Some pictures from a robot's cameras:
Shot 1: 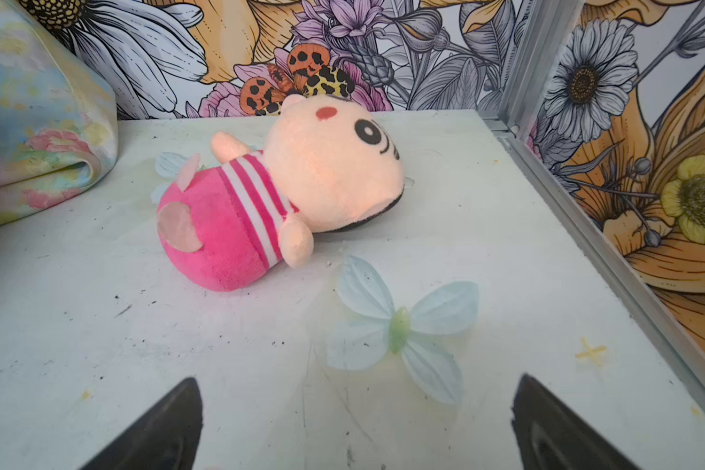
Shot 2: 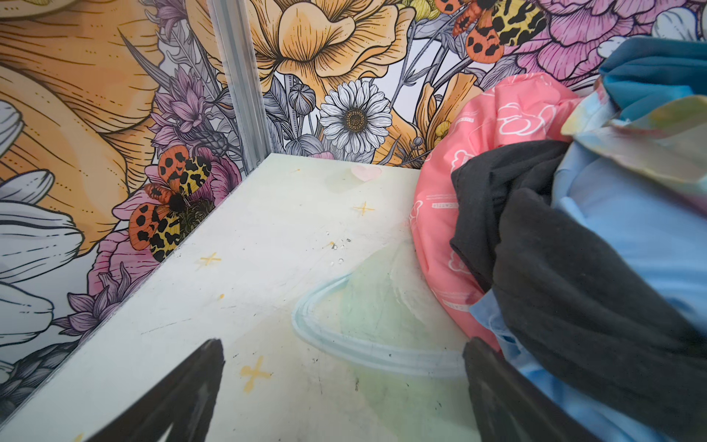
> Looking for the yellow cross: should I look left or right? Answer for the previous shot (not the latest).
right
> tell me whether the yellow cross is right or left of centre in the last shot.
left
